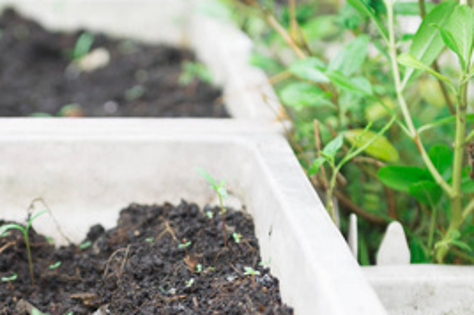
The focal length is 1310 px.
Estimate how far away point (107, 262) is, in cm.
65.0
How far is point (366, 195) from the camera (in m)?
0.74
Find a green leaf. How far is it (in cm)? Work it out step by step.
Pixel: (460, 32)
Edge pixels: (458, 6), (464, 69)
Apparent size = sqrt((464 - 458)^2 + (69 - 6)^2) = 63 px
True size ≈ 2.8 cm
Distance = focal length * true size / apparent size = 1310 * 2.8 / 63 = 58.2 cm
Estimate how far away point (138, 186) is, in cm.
68.5
